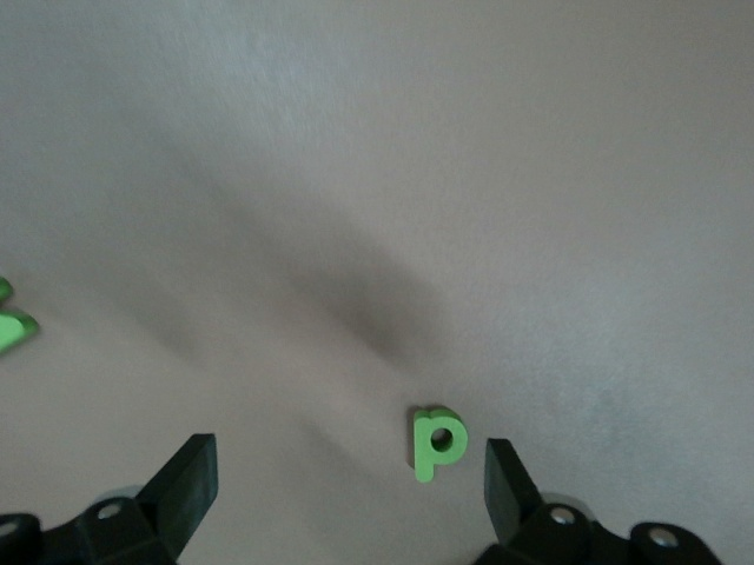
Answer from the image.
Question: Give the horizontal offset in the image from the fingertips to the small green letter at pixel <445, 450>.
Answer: About 1.6 inches right.

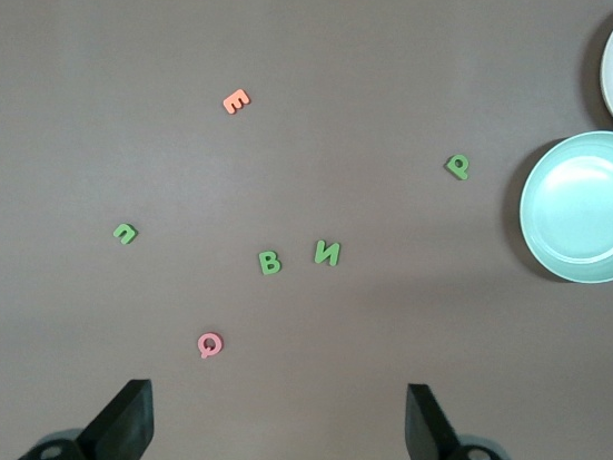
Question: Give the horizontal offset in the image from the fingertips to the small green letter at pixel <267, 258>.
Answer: About 1.8 inches left.

